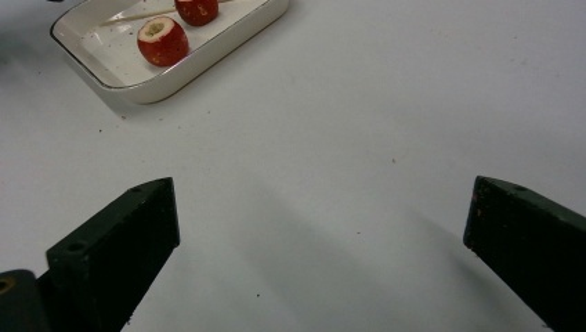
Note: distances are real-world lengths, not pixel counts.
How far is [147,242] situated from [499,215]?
8.8 centimetres

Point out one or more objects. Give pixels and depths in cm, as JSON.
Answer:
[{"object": "tray", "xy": [208, 58], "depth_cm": 18.3}]

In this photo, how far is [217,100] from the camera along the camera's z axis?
0.572 feet

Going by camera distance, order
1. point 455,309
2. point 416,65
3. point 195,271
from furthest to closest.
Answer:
point 416,65, point 195,271, point 455,309

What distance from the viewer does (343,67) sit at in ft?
0.56

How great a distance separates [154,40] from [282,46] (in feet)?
0.26

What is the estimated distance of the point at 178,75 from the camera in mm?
174

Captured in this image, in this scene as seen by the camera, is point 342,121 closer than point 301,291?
No

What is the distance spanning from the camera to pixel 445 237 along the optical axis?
0.355ft

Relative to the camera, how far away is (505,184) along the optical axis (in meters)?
0.08

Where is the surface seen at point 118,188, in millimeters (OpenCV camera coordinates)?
(-87, 12, 149)

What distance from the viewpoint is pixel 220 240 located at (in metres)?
0.12

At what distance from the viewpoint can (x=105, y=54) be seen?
0.22 metres

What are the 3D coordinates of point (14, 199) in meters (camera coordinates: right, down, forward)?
(-0.147, 0.018, 0.158)

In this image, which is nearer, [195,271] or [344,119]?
[195,271]

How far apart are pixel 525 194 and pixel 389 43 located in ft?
0.43

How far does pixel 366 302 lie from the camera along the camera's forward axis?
3.97 inches

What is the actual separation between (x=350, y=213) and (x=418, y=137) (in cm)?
4.8
